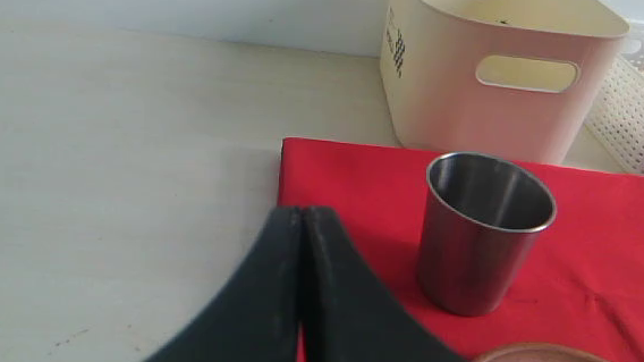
[INFO] true length of the cup (centimetres): 9.7
[INFO] the cup/the basket at 499,50 farther from lens: basket
[INFO] 3D dist the cup at 489,208 to the basket at 499,50 (centimetres): 13.5
